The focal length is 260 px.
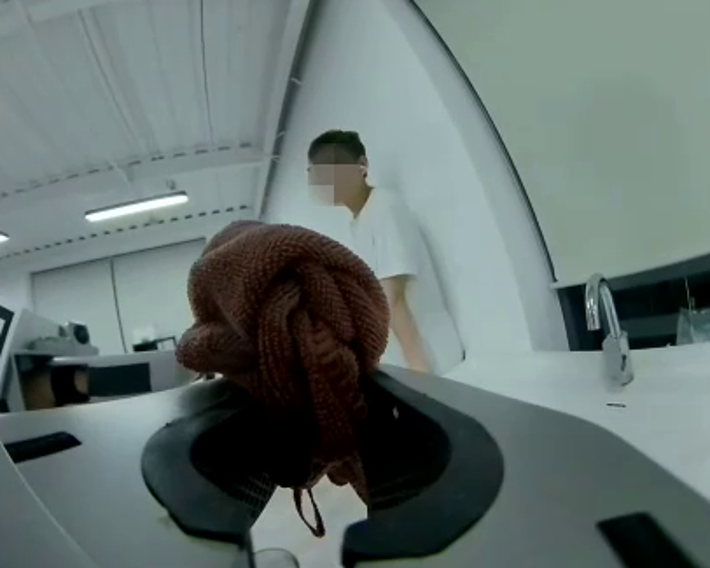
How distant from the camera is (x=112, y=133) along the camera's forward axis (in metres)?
1.456

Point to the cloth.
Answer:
(289, 317)

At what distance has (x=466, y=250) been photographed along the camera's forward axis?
82.3cm

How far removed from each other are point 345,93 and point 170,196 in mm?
2287

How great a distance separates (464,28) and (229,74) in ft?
5.553

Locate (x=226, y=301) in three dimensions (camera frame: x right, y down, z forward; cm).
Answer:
(-4.1, 0.7, 8.0)

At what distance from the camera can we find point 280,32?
4.041 ft

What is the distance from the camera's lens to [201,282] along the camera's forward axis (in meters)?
0.084

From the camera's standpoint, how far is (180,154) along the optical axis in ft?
6.958

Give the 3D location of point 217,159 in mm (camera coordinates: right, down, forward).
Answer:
(-1405, -1248, 2289)

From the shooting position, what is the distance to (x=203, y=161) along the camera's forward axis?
222.4 centimetres

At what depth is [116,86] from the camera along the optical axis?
3.534ft

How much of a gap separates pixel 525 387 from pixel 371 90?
119.9 centimetres

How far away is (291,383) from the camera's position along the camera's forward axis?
82 mm

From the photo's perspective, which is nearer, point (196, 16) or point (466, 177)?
point (466, 177)

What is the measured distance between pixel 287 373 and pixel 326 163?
2.733 feet

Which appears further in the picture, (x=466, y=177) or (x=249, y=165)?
(x=249, y=165)

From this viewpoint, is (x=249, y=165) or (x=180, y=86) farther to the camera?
(x=249, y=165)
